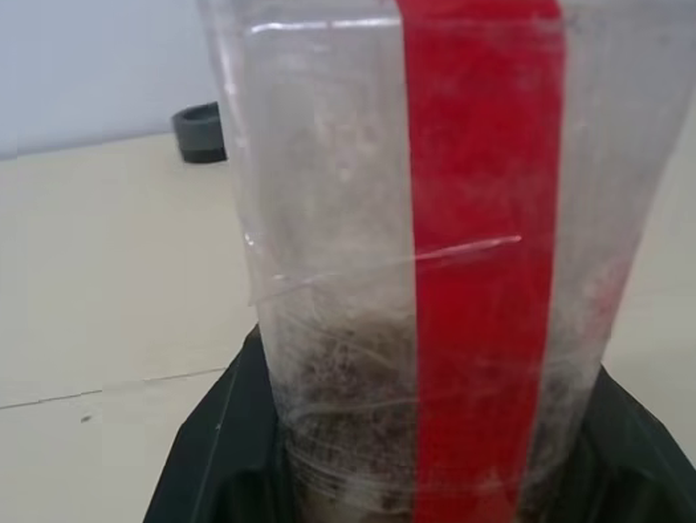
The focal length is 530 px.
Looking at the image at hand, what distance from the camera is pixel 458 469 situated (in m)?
0.06

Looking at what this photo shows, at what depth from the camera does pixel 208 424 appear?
6.2cm

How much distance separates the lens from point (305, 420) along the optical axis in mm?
62

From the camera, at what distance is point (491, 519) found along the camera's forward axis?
0.06 m

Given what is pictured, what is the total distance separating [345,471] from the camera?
0.06 m

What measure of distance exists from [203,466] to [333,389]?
1.7 cm

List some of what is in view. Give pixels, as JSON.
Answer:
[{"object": "red label strip", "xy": [475, 260]}]

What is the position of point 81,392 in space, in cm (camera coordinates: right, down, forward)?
(-10.3, 5.1, 20.1)

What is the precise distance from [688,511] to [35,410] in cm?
21.0

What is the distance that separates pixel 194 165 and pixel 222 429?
0.38m

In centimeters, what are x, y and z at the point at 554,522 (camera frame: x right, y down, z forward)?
(2.6, 3.3, 6.4)

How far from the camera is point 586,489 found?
60 mm

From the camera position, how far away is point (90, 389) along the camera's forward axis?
0.20 meters

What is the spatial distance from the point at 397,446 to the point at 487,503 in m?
0.01

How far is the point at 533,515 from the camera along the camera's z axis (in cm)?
6.3
